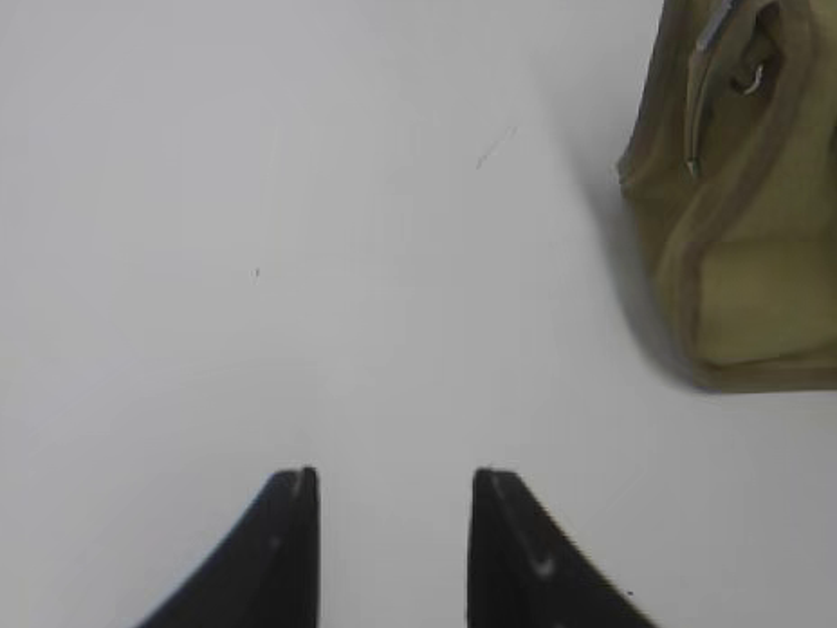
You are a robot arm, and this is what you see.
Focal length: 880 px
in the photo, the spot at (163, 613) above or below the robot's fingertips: Below.
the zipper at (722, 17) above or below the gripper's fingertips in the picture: Above.
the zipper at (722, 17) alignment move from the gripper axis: 12.9 cm right; 5.0 cm up.
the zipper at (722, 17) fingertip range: 29.2 cm.
